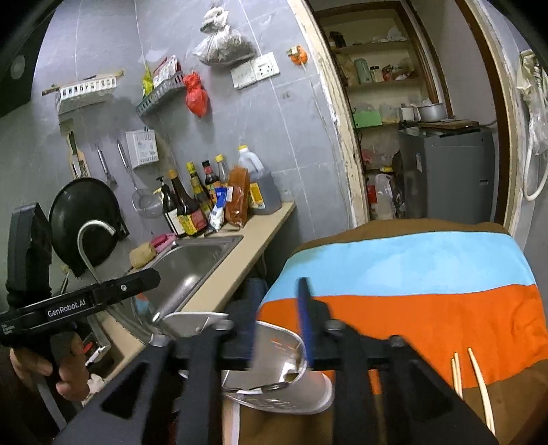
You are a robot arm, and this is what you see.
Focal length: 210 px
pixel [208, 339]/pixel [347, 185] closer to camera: Pixel [208, 339]
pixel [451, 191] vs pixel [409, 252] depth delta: 465mm
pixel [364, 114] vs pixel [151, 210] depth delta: 650mm
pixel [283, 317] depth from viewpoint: 313mm
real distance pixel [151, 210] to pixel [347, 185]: 767mm
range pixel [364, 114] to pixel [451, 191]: 983mm
